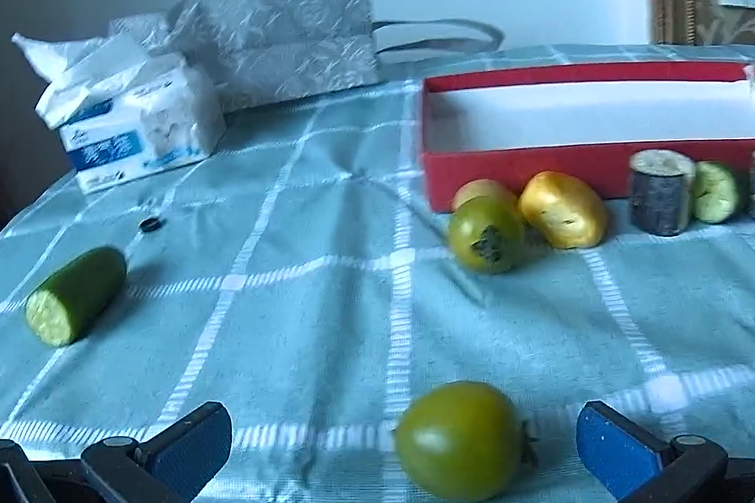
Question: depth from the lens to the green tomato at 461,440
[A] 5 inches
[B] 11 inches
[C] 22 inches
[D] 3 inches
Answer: A

